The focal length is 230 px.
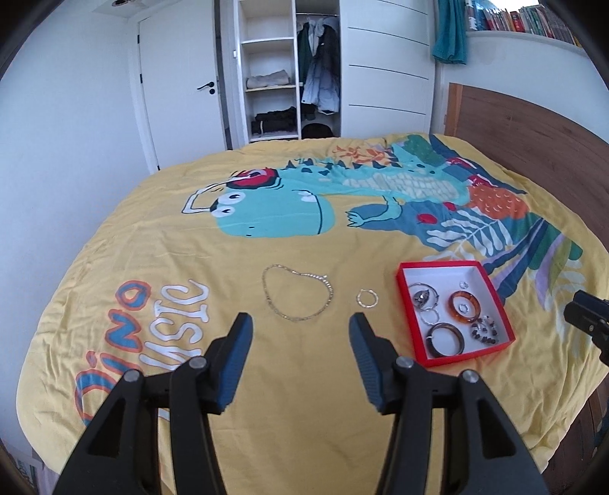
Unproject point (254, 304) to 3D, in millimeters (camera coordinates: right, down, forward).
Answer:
(-85, 86, 411)

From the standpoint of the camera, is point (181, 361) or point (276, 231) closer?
point (181, 361)

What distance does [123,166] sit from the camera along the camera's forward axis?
153.4cm

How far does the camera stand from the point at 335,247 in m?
0.513

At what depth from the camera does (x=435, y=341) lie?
33.2cm

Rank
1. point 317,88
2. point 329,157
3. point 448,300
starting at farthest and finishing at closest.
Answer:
point 317,88
point 329,157
point 448,300

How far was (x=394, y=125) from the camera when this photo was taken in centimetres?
142.4

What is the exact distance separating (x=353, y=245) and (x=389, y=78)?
4.817 ft

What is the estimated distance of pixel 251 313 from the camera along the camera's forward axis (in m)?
0.397

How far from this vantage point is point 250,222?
0.600 m

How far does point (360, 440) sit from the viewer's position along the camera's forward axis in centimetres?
22.8

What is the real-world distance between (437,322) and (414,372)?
366 mm

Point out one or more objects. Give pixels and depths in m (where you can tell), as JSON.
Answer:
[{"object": "red-rimmed jewelry box", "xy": [406, 296], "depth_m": 0.383}, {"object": "silver chain necklace", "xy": [298, 291]}, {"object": "dark bangle", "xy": [444, 340]}, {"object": "small ring", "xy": [463, 285]}, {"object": "beaded bracelet", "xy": [484, 330]}, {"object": "silver bracelet", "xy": [425, 296]}]

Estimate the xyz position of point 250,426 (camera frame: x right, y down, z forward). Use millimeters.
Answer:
(-68, 226, 246)

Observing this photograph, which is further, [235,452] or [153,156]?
[153,156]

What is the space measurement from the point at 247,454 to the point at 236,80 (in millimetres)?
1731

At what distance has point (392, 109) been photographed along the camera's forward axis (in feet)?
4.416

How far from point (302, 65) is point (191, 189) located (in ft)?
3.930
